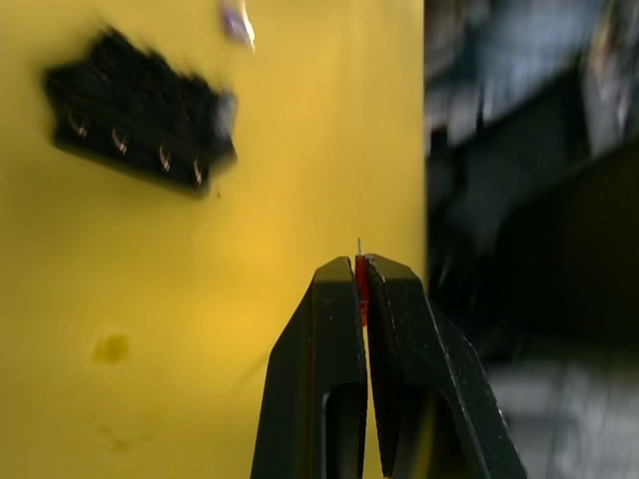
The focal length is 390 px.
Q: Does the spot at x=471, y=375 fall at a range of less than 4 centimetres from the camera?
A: No.
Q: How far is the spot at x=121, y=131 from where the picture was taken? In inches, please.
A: 5.9 inches from the camera.
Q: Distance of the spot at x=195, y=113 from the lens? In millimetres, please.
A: Around 163 millimetres.
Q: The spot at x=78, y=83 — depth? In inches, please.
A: Approximately 5.6 inches.
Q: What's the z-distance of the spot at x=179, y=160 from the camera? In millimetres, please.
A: Its depth is about 163 millimetres.
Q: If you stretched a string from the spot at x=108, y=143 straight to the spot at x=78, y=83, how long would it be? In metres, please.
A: Just about 0.023 metres.
